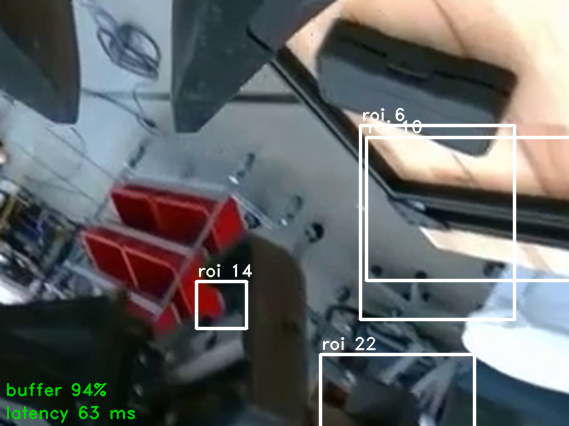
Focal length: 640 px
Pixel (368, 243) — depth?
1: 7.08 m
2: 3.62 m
2: 3.62 m
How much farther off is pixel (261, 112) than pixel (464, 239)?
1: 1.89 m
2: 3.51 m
1: 1.89 m
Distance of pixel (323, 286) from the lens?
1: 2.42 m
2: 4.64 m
2: 4.64 m
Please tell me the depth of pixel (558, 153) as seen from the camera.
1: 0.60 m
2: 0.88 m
1: 0.60 m
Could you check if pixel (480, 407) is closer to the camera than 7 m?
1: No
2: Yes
2: Yes
